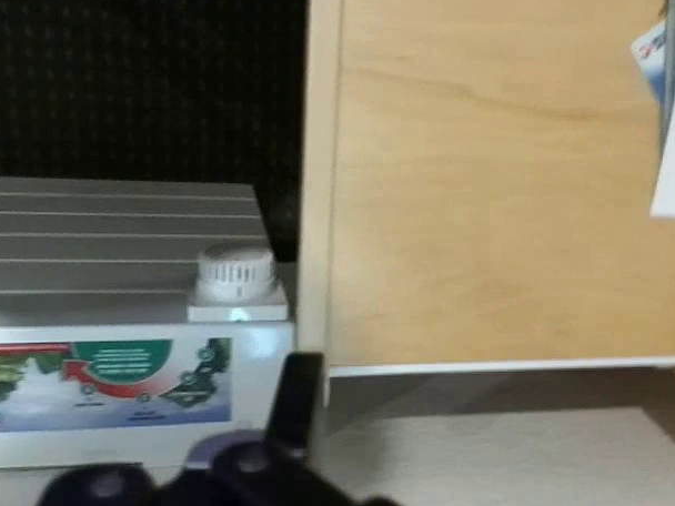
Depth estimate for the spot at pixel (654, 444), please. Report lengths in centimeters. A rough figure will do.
~72 cm

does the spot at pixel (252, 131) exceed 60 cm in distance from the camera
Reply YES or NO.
YES

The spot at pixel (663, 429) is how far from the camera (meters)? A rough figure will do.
~0.75 m

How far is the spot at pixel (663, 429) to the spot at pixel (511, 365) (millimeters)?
~254 mm

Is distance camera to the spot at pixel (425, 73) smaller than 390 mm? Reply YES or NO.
NO

